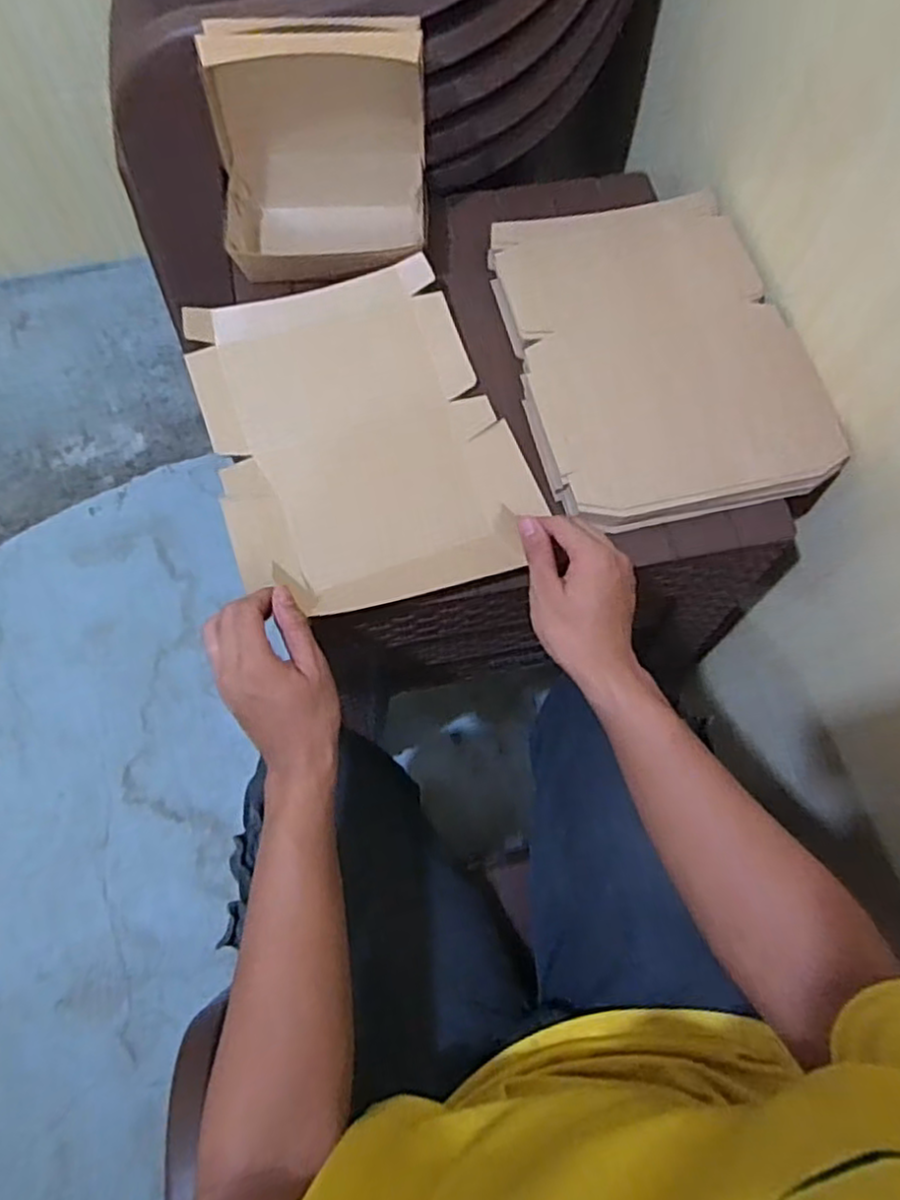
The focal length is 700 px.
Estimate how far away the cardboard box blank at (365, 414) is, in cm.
60.7
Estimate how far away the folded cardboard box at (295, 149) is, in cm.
63.6
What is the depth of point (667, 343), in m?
0.632
